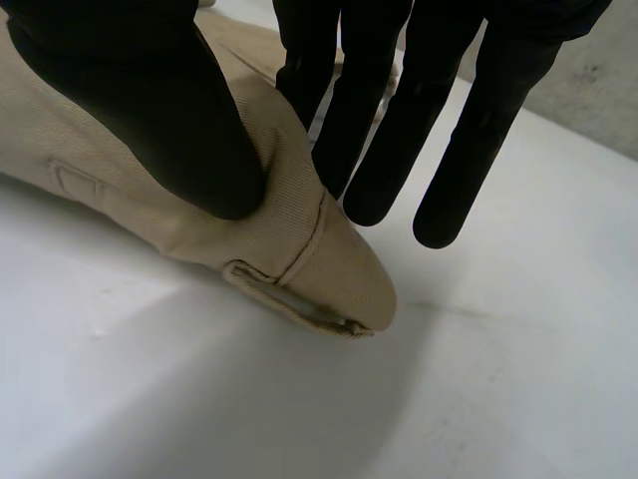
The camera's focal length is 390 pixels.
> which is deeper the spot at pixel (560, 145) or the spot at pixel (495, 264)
the spot at pixel (560, 145)
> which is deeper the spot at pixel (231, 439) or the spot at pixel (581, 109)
the spot at pixel (581, 109)
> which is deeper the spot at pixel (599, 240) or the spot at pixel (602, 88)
the spot at pixel (602, 88)
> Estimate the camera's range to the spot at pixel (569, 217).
29.3 centimeters
